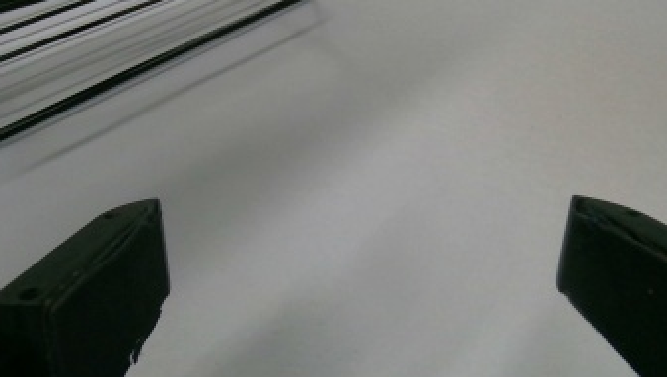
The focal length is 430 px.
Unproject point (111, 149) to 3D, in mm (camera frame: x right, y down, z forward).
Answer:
(-96, -17, 181)

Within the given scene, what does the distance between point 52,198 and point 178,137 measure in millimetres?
55

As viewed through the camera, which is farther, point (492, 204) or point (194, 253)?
point (492, 204)

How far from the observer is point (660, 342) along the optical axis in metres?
0.071

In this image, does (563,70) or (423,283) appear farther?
(563,70)

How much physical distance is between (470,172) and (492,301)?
0.059 meters

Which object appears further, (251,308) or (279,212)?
(279,212)

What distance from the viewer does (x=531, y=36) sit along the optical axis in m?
0.256

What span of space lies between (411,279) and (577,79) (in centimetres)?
15.8

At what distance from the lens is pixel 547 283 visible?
0.156 metres

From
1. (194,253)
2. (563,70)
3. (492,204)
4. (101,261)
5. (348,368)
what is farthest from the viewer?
(563,70)

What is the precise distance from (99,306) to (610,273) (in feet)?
0.289

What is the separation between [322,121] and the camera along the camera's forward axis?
200 mm

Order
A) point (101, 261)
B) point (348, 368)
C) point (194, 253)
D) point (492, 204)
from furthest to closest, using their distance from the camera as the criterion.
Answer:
point (492, 204) > point (194, 253) > point (348, 368) > point (101, 261)

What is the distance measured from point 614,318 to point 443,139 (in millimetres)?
127

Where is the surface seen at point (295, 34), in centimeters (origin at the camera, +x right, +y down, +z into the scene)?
(-2.2, -8.7, 24.2)

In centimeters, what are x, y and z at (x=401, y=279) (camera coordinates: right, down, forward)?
(2.4, 3.2, 15.3)

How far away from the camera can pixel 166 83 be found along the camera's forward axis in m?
0.209

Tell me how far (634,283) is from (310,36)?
20.6 centimetres

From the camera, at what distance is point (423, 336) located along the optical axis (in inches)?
5.55

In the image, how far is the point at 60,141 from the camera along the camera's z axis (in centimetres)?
18.2

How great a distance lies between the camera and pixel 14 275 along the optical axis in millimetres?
142

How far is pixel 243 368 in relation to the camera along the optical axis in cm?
13.1
